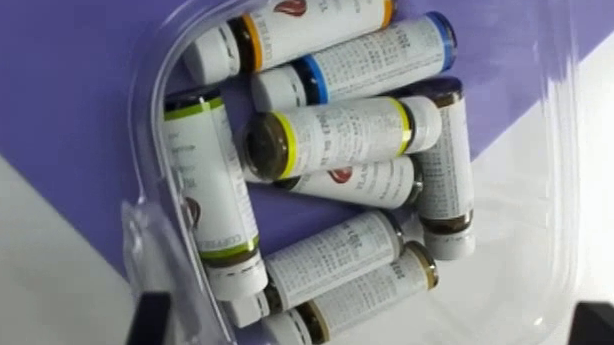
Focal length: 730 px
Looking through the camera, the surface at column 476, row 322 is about 38 centimetres away.
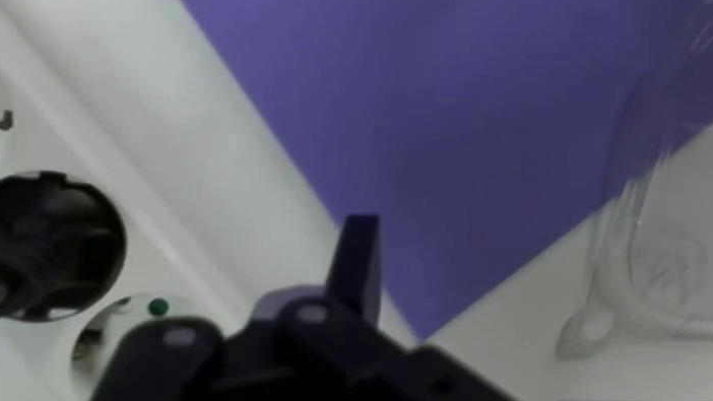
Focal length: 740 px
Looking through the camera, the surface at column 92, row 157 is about 21 centimetres away.
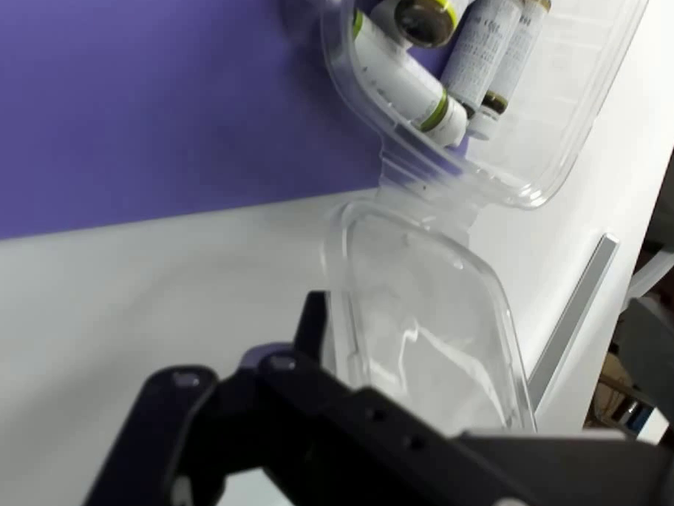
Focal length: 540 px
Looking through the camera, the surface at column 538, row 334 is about 49 centimetres away.
